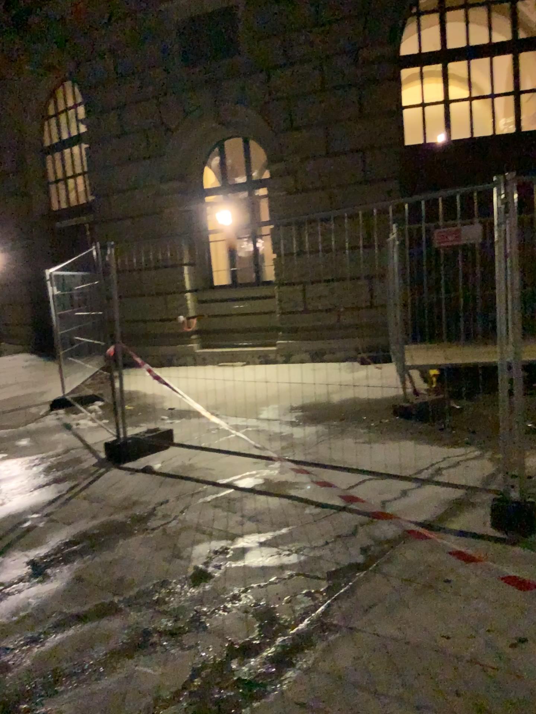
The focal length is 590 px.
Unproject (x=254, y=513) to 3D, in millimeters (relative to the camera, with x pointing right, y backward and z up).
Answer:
(-82, -3834, -1058)

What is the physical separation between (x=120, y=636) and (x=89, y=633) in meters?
0.15

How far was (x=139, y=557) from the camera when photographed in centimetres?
331

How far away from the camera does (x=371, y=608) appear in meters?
2.63

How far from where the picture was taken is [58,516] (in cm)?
403

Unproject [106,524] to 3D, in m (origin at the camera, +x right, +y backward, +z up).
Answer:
(-1.03, -3.83, -1.13)

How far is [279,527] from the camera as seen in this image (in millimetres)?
3594

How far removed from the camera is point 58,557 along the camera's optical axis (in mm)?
3385

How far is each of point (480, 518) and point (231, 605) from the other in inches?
57.4

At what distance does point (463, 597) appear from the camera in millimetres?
2641

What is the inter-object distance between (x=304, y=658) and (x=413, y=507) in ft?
4.94

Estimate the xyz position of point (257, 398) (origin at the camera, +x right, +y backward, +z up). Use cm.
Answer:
(-8, -453, -38)

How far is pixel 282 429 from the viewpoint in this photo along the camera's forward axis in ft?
14.5

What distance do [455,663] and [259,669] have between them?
29.0 inches

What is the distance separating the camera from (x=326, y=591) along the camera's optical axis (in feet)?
9.21

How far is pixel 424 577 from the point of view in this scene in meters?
2.84
